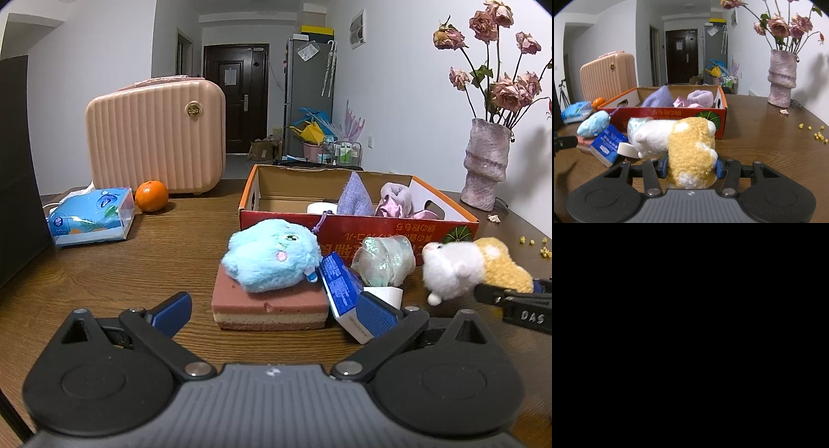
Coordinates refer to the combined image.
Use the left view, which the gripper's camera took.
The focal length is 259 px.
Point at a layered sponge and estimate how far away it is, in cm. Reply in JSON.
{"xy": [269, 309], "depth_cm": 20.5}
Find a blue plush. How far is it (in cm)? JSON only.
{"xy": [273, 259], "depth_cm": 20.7}
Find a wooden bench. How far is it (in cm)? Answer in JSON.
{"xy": [103, 269], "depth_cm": 27.9}
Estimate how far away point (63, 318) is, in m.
0.195
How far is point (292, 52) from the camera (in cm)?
242.5
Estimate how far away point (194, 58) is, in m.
3.347
